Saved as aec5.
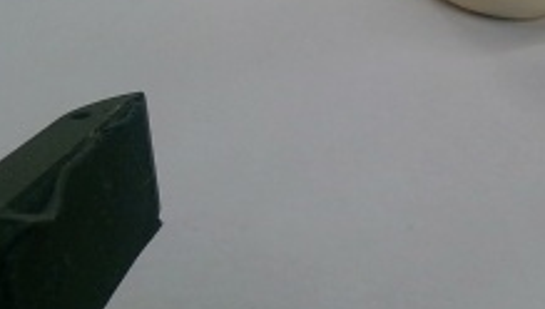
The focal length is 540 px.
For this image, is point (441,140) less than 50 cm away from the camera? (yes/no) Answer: yes
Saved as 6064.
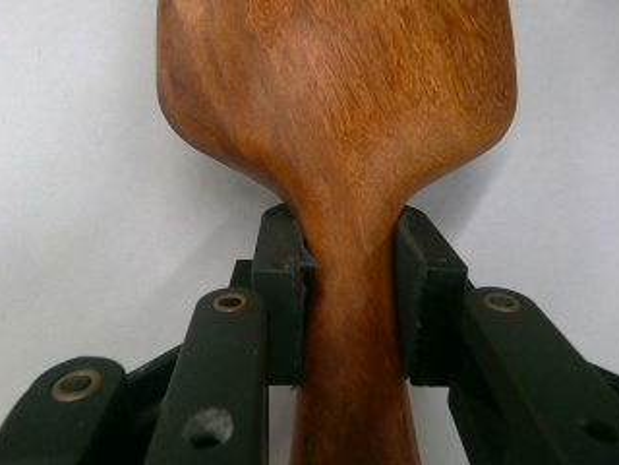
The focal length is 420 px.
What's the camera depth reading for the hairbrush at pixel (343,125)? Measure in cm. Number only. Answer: 7.6
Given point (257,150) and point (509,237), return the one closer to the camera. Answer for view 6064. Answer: point (257,150)
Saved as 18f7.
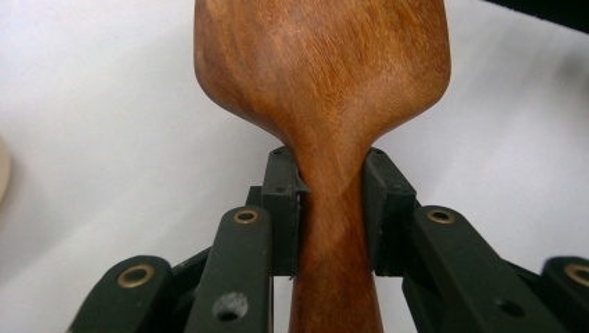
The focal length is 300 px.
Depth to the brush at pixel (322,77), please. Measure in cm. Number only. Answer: 7.6
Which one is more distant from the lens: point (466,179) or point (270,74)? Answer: point (466,179)
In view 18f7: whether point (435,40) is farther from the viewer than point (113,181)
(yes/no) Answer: no
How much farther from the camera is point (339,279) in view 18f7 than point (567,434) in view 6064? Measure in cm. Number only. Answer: 2.7
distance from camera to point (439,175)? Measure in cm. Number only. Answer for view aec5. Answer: 21.5
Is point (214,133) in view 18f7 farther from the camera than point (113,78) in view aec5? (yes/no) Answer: no
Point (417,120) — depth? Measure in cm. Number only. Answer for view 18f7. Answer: 19.4
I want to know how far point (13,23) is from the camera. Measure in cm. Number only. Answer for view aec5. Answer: 29.9
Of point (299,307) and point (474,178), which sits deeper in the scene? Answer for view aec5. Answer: point (474,178)
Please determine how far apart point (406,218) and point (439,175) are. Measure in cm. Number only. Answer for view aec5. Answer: 2.9
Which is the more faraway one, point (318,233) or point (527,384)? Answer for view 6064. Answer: point (318,233)
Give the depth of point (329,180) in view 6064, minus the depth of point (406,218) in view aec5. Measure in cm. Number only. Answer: -12.3
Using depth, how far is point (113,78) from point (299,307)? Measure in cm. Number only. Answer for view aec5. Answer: 14.8
